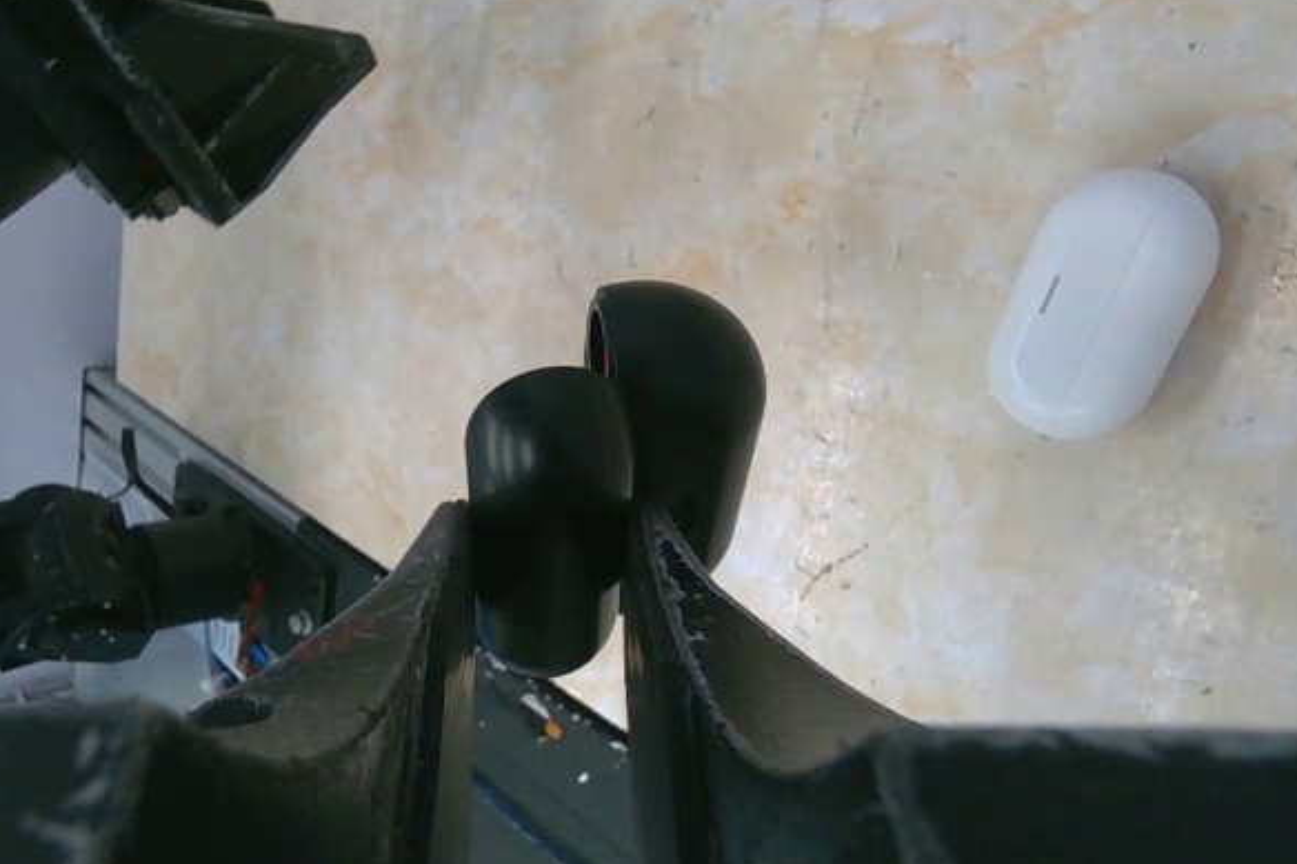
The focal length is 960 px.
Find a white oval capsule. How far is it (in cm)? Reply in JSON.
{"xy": [1122, 254], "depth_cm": 21.9}
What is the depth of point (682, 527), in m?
0.148
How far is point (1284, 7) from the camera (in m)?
0.215
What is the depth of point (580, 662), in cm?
14.1
